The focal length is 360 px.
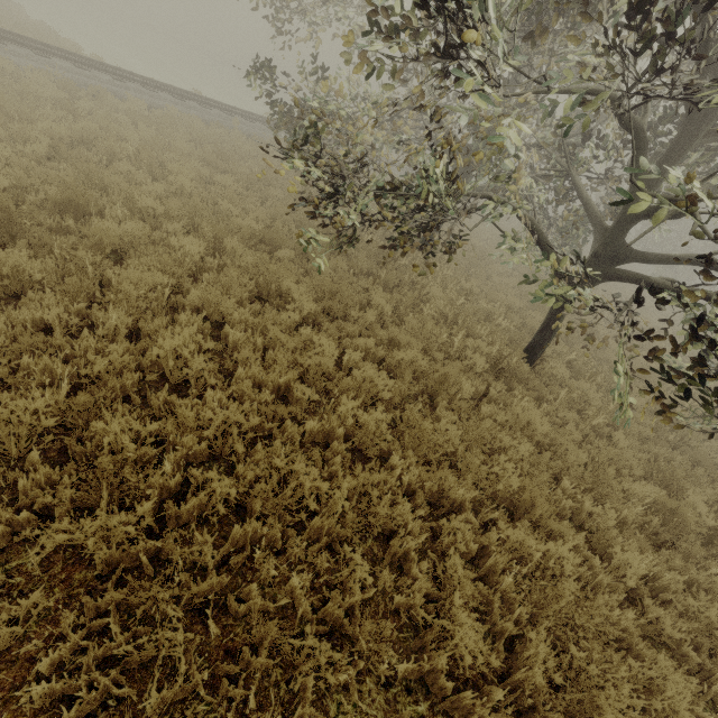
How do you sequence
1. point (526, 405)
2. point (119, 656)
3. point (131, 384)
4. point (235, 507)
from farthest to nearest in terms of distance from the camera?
point (526, 405) → point (131, 384) → point (235, 507) → point (119, 656)

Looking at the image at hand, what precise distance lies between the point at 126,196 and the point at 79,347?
4999 mm

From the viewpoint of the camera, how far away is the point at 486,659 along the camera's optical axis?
3066 mm

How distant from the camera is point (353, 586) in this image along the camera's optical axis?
3258 mm

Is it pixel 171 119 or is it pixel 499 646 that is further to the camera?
pixel 171 119

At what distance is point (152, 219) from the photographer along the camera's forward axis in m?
7.49

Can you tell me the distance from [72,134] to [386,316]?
9268mm

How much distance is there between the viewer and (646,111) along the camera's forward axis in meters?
5.01

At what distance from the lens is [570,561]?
420 centimetres

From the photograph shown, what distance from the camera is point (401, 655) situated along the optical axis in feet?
10.5

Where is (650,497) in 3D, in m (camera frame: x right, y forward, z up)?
(4.70, 5.80, -2.24)

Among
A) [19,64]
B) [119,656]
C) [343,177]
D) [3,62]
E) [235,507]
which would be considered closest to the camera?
[119,656]

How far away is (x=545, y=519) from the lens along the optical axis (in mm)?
4828

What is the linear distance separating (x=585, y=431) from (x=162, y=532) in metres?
7.42

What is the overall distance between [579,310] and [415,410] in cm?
267

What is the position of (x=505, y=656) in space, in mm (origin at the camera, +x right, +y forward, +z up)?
(1429, 3504, -2907)

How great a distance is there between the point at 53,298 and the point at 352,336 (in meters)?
4.35

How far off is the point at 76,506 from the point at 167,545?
96 cm

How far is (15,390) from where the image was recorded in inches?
143

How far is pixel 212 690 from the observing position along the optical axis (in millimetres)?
2592

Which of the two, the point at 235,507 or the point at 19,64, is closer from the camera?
the point at 235,507

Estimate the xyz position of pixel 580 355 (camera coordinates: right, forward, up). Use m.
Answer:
(5.82, 9.43, 0.10)

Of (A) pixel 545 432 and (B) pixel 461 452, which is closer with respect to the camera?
(B) pixel 461 452
